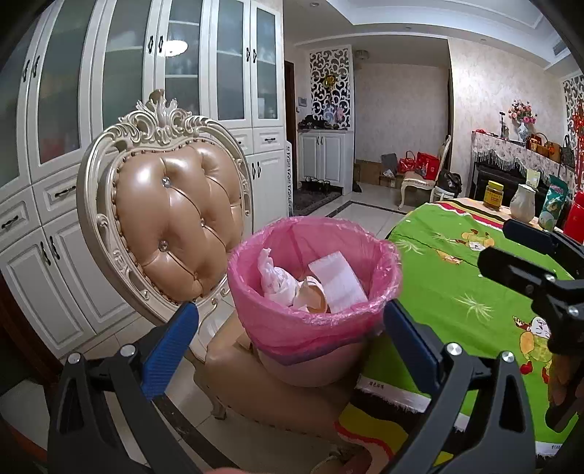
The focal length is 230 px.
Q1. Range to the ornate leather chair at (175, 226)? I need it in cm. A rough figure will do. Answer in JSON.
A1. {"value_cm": 41}

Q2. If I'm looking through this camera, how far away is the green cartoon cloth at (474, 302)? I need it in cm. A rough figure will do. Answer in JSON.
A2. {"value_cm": 25}

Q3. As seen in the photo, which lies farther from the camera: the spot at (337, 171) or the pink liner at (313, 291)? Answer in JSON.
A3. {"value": "spot at (337, 171)"}

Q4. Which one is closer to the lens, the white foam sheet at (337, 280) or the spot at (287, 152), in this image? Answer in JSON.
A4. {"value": "white foam sheet at (337, 280)"}

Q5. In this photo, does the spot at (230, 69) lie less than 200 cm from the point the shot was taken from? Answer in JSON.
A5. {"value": true}

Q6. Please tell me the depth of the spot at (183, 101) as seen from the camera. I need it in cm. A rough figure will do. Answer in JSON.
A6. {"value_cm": 105}

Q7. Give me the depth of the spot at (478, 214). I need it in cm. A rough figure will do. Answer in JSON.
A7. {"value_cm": 57}

